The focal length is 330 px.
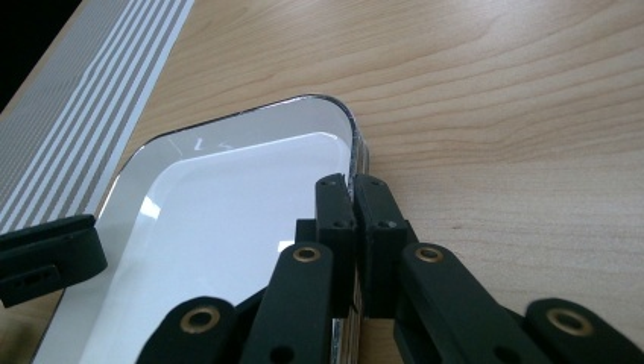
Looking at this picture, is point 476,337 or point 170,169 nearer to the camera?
point 476,337

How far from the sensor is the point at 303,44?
0.734 feet

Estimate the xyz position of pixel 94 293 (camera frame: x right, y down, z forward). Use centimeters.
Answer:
(-12.3, 6.1, 17.8)

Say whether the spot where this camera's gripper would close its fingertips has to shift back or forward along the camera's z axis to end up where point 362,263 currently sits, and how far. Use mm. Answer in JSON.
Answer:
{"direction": "back", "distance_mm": 33}

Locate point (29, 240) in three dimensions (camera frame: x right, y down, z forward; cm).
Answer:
(-14.2, 2.9, 15.9)

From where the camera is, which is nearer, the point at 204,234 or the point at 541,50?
the point at 541,50

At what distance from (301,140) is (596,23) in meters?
0.14

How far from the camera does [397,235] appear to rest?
0.242ft

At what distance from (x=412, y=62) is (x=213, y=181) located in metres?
0.13

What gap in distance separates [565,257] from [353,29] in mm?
169

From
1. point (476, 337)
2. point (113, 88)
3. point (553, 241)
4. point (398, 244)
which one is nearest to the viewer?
point (476, 337)

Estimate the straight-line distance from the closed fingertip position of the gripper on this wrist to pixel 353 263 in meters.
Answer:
0.04

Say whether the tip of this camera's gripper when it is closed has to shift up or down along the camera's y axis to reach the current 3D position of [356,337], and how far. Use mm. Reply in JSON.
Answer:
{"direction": "down", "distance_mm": 39}

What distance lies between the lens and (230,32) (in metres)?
0.28

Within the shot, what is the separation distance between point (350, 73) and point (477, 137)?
8.4cm

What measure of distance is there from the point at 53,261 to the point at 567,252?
209mm

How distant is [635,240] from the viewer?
0.10 metres

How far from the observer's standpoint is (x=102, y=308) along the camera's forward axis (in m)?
0.18

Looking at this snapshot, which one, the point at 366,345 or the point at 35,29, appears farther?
the point at 35,29

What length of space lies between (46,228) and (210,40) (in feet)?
0.64

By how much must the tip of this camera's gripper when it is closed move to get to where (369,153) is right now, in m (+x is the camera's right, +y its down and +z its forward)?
(0.015, -0.020, 0.047)

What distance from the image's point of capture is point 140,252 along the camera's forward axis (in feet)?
0.62

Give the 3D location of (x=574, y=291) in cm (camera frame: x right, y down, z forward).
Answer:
(7.9, 3.4, 10.2)

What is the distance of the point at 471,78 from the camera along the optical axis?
15.5cm

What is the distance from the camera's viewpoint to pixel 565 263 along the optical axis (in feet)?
0.35

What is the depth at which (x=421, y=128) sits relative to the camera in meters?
0.15

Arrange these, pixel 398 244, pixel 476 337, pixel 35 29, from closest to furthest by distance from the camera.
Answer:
pixel 476 337 → pixel 398 244 → pixel 35 29
